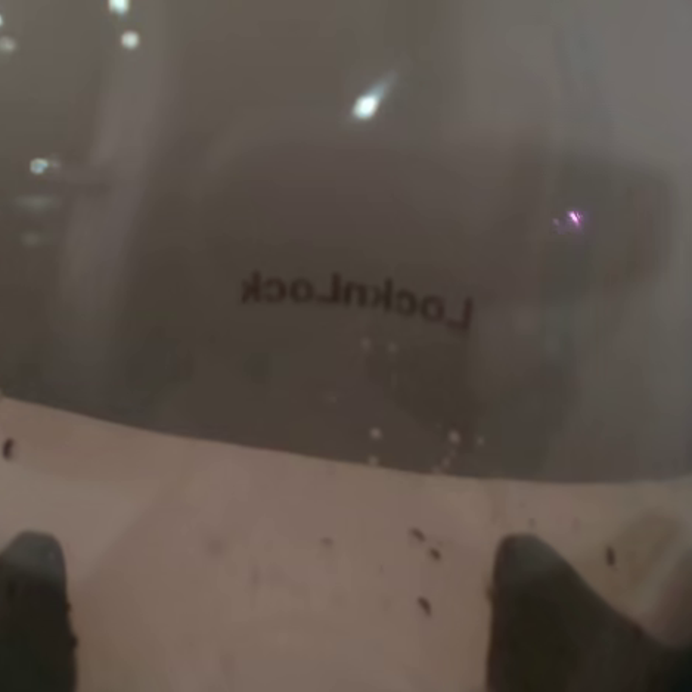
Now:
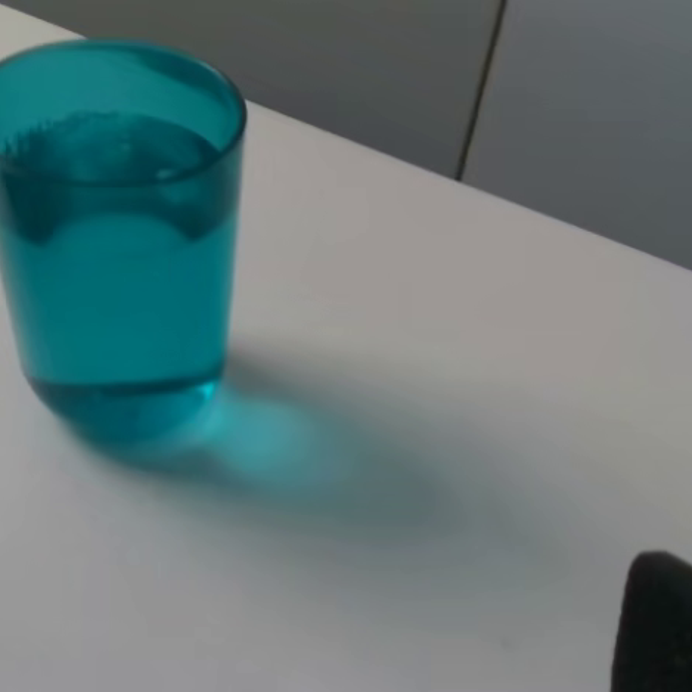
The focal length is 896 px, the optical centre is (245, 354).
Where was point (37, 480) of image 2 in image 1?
out of view
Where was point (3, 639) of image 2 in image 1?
out of view
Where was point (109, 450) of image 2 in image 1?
out of view
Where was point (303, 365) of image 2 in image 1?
out of view
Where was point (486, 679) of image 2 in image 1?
out of view
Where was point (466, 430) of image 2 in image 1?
out of view
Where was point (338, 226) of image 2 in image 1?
out of view
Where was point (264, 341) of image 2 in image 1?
out of view
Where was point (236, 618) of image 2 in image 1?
out of view
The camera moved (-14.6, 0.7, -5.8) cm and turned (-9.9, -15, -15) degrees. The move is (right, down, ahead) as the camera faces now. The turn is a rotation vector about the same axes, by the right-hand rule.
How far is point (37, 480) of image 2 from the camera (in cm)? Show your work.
In image 1: out of view, so can't triangulate
Estimated depth ≈ 27.9 cm
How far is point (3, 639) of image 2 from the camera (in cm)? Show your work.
In image 1: out of view, so can't triangulate
Estimated depth ≈ 24.3 cm
